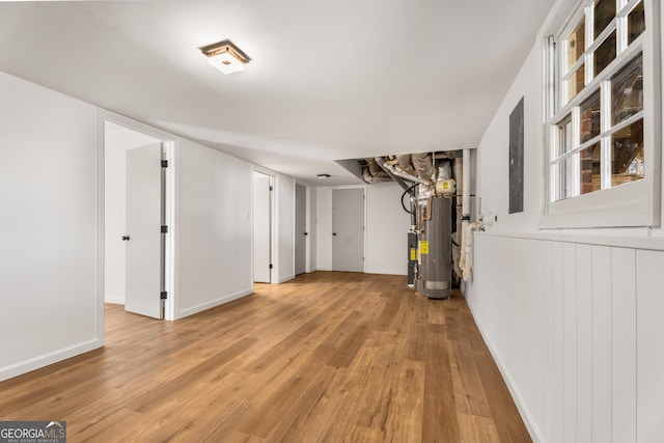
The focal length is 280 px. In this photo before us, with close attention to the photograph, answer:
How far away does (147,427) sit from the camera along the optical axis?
1483 mm

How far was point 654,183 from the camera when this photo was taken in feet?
2.38

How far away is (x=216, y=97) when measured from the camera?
2.23m

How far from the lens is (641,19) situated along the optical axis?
842mm

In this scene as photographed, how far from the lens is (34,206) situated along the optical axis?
2.09 metres

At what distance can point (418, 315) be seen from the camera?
342 cm

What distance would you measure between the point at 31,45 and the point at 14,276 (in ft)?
5.03

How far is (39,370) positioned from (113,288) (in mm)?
2176

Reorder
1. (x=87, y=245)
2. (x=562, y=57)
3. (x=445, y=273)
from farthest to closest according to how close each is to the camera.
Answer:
(x=445, y=273) > (x=87, y=245) > (x=562, y=57)

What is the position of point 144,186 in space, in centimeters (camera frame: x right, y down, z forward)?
(-224, -42, 336)

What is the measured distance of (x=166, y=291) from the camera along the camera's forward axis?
3.27 metres

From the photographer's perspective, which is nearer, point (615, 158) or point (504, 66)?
point (615, 158)

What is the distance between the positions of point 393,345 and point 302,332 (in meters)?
0.92

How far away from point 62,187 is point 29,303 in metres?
0.90

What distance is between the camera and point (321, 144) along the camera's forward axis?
11.6 ft

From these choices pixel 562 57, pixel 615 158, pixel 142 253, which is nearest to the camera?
pixel 615 158

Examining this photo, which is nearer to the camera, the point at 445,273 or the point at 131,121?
the point at 131,121

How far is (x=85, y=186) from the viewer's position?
2.39 meters

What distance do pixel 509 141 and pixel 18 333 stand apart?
3847 millimetres

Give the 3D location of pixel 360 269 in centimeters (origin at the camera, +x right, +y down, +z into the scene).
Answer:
(68, 115, 673)

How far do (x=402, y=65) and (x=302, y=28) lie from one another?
27.2 inches

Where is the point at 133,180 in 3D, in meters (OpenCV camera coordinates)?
(-2.46, -0.51, 3.47)
